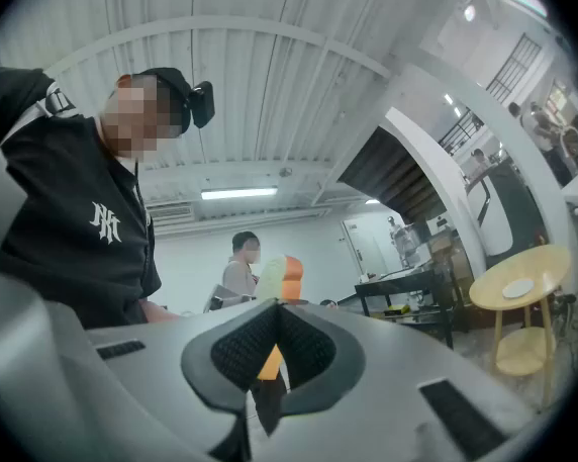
* **the point at (344, 212) distance to camera:** 4.32 m
* **the point at (248, 213) distance from lens:** 3.42 m
* **distance camera to the point at (372, 152):** 2.24 m
* **depth to the point at (293, 129):** 1.65 m
